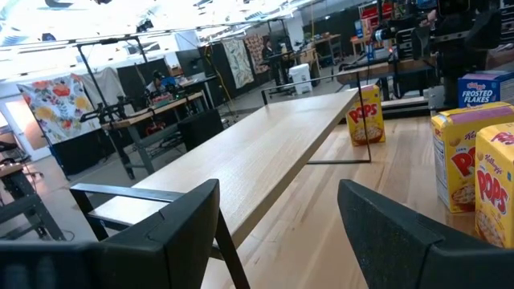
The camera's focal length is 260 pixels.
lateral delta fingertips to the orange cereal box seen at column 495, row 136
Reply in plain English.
The lateral offset of the orange cereal box seen at column 495, row 136 from the gripper fingertips is 20 centimeters to the right.
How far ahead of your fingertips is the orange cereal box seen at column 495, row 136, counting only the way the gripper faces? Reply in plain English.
Looking down the gripper's axis, the fingertips are behind the orange cereal box seen at column 495, row 136 by 12 centimeters.
